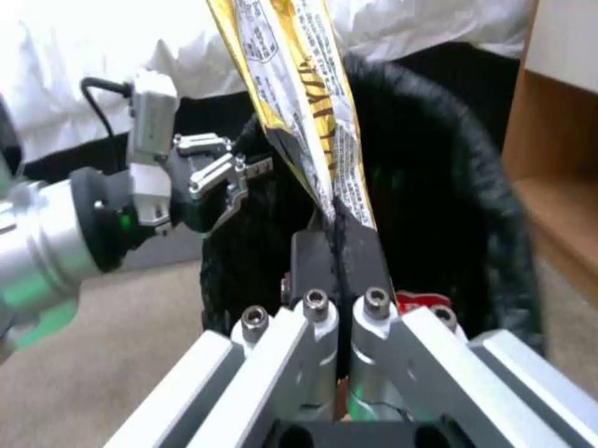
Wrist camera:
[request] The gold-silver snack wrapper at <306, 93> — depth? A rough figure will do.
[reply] ~114mm.
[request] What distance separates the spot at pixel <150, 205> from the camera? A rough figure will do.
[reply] ~250mm.
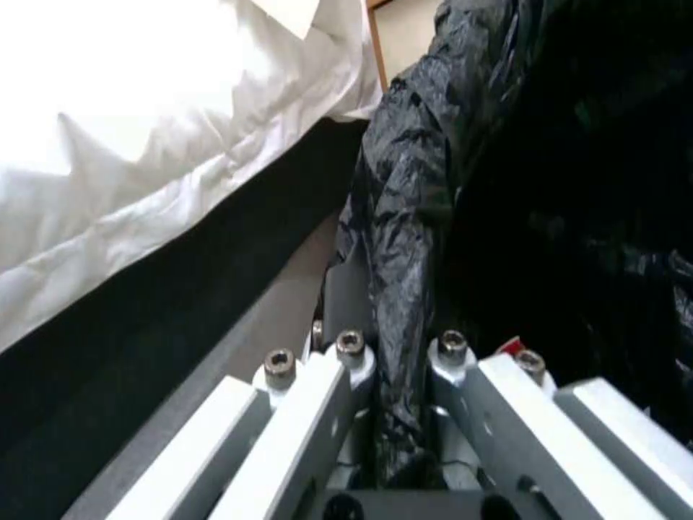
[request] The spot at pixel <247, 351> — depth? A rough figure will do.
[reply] ~488mm.
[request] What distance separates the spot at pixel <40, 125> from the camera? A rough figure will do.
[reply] ~246mm.
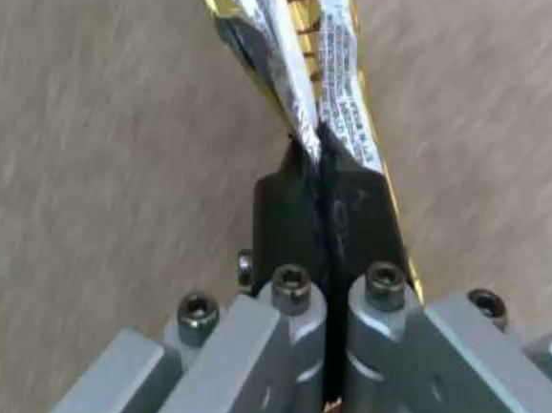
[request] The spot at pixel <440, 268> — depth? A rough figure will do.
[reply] ~215mm.
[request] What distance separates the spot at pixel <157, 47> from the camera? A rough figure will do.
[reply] ~212mm.
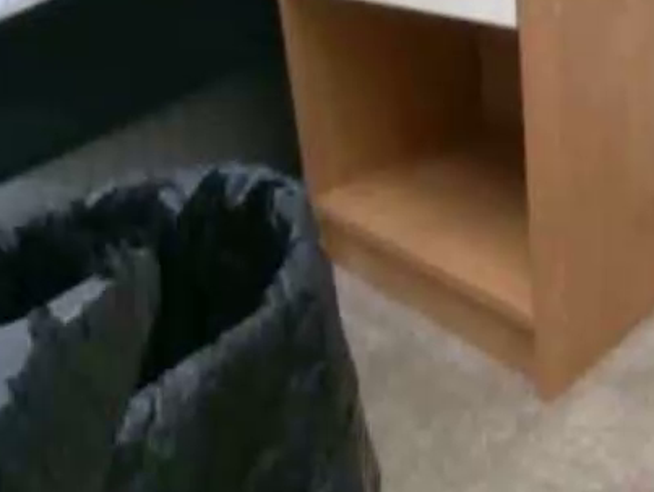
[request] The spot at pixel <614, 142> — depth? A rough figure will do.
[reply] ~749mm.
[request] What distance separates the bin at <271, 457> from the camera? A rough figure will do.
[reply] ~415mm.
